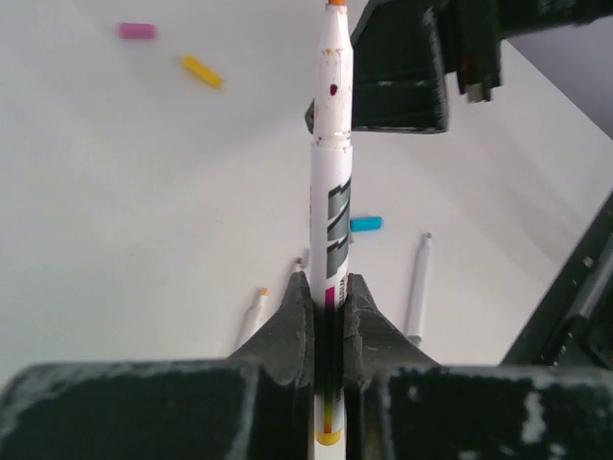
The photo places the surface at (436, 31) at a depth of 182 millimeters.
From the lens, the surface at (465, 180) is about 452 millimeters away.
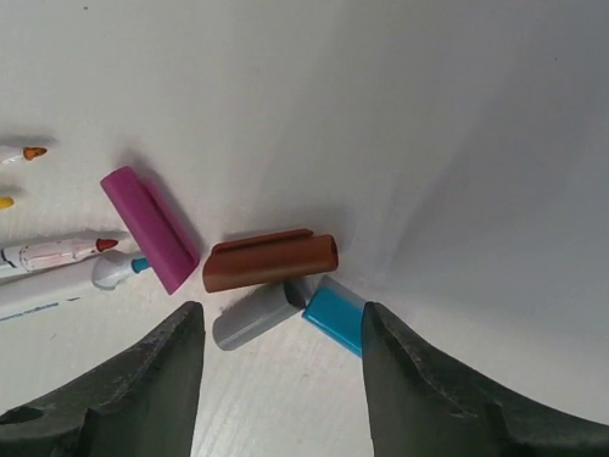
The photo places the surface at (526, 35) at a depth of 136 millimeters.
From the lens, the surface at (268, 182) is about 160 millimeters away.
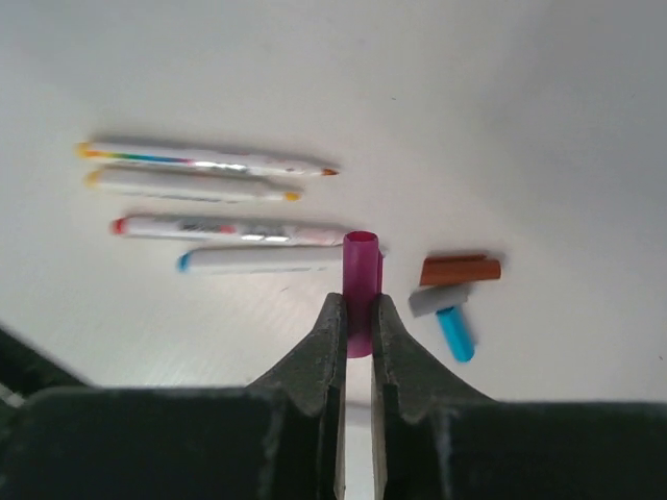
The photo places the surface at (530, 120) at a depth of 210 millimeters.
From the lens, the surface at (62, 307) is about 279 millimeters away.
